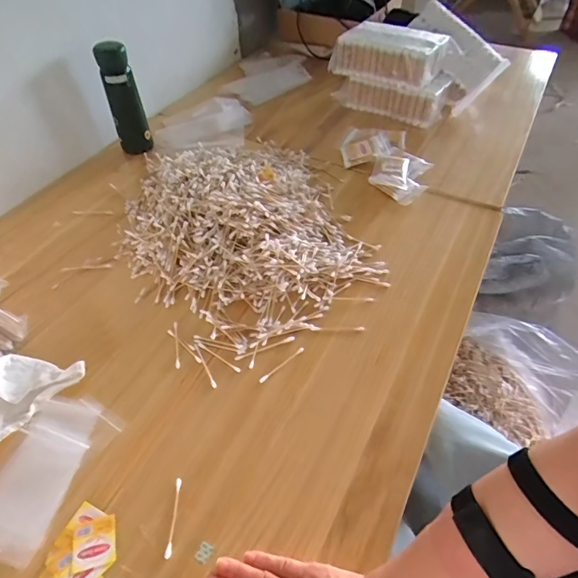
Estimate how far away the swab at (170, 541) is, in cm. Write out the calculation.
Edge pixels: (180, 477), (167, 559)
True size ≈ 8.8 cm
Size in pixels = √((180 − 167)² + (559 − 477)²) = 83 px
Focal length ≈ 420 px
Distance from the camera = focal length × true size ÷ size in pixels = 420 × 8.8 ÷ 83 = 44.5 cm
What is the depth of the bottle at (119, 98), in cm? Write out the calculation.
Edge pixels: (106, 40), (139, 154)
True size ≈ 23.4 cm
Size in pixels = √((139 − 106)² + (154 − 40)²) = 119 px
Distance from the camera = focal length × true size ÷ size in pixels = 420 × 23.4 ÷ 119 = 82.6 cm
